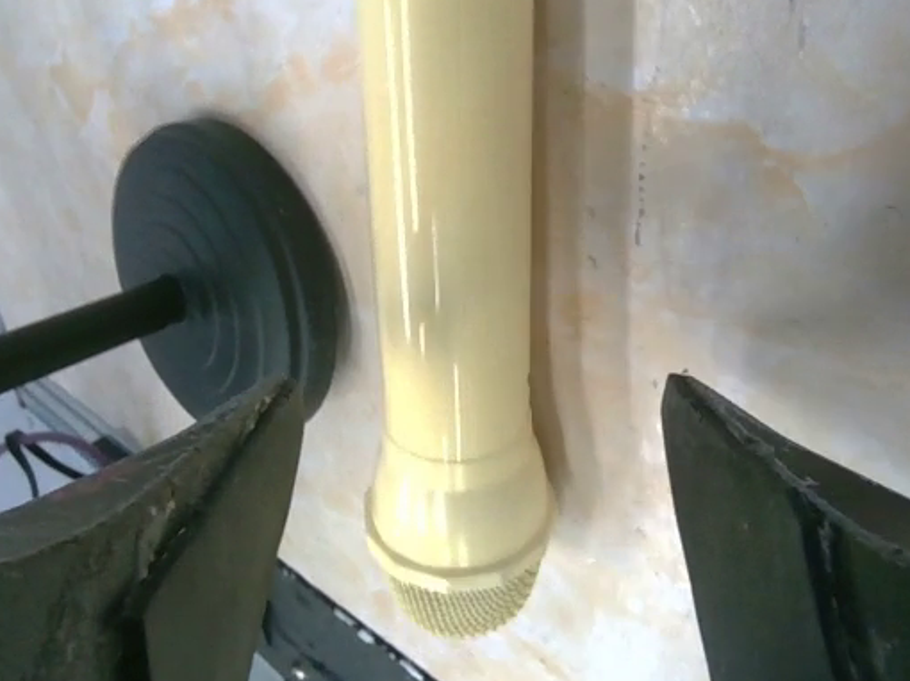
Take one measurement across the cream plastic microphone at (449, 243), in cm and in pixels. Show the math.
Actual span: about 3.4 cm
Edges: (373, 245), (528, 241)
Span in pixels = sqrt((528 - 373)^2 + (245 - 241)^2) = 155 px
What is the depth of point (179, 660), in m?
0.091
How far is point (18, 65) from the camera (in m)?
0.355
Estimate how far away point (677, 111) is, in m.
0.140
